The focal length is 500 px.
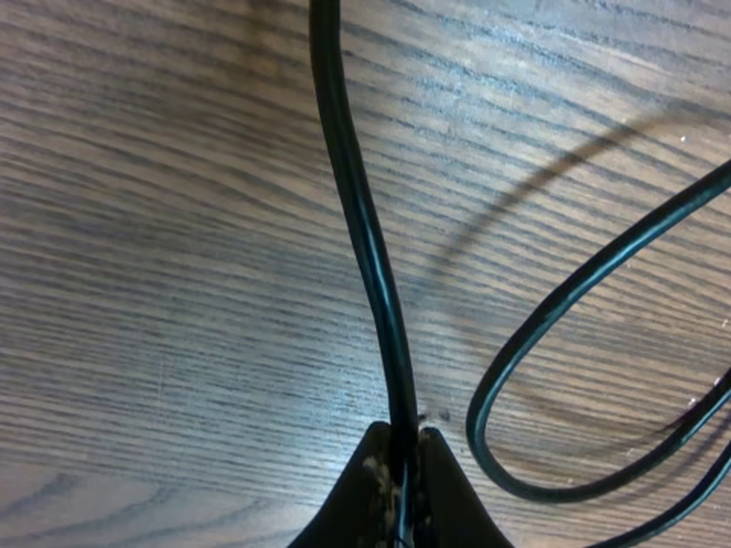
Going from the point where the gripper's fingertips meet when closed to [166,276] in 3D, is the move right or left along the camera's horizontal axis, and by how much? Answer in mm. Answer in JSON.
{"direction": "left", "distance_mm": 63}

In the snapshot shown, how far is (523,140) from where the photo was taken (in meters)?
0.130

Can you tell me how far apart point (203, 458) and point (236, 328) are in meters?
0.049

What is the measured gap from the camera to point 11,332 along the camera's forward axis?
0.483 ft

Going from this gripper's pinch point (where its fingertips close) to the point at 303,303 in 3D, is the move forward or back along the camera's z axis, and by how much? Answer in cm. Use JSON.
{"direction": "forward", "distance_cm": 5.1}

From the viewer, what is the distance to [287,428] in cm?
16.1

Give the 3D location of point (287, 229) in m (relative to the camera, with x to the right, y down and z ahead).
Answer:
(-0.021, -0.012, 0.138)

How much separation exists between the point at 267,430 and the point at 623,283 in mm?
121

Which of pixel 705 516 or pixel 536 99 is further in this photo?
pixel 705 516

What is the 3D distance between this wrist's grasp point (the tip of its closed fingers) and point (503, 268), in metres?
0.068

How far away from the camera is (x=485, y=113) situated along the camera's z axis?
128 mm

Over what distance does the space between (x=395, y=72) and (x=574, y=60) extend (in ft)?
0.154

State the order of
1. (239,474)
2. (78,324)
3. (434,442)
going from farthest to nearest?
(239,474)
(78,324)
(434,442)

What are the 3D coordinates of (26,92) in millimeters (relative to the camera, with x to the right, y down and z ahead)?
(-80, -43, 125)

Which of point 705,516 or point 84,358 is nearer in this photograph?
point 84,358

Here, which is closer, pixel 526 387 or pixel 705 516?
pixel 526 387

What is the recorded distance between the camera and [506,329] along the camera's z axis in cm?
15.0

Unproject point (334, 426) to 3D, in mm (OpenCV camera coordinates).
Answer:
(-10, 49, 161)

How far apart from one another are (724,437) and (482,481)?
9.1cm

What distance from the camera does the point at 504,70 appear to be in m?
0.124

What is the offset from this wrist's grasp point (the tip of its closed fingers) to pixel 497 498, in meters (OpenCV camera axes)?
(0.039, 0.047, 0.080)

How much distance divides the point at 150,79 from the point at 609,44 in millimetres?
116

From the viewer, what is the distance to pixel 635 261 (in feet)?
0.468

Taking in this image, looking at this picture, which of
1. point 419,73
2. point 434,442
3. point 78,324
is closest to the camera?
point 434,442

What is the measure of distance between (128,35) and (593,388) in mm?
166

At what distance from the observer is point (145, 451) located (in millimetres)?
163

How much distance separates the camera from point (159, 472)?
166mm
